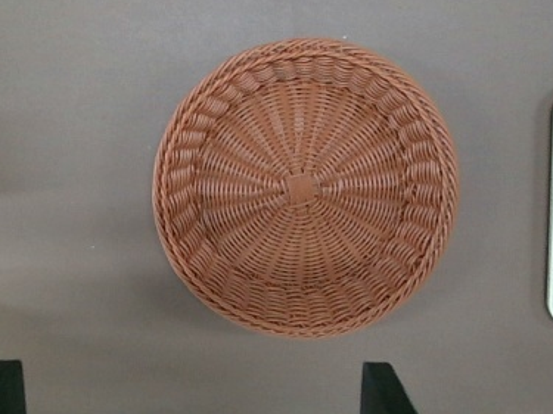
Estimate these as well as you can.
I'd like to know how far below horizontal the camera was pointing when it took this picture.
Approx. 78°
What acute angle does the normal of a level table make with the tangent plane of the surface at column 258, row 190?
Approx. 90°
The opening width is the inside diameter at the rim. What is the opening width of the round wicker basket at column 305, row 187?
Approx. 276 millimetres
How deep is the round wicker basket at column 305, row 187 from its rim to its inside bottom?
Approx. 47 millimetres
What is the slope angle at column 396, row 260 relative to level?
Approx. 46°
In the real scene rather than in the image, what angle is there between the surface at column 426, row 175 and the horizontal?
Approx. 57°
